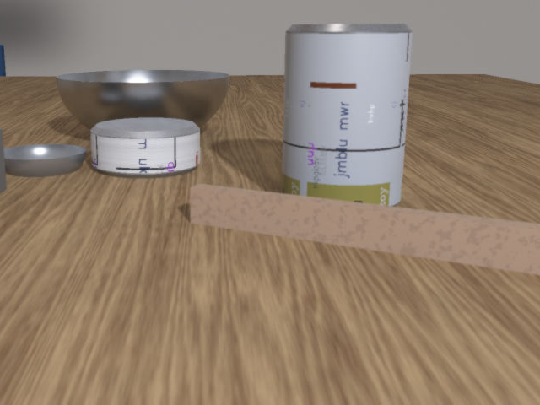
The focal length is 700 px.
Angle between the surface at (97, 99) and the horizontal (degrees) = 75
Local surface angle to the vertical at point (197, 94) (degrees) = 13
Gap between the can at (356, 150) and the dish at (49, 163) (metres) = 0.168
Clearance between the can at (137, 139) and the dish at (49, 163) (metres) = 0.004
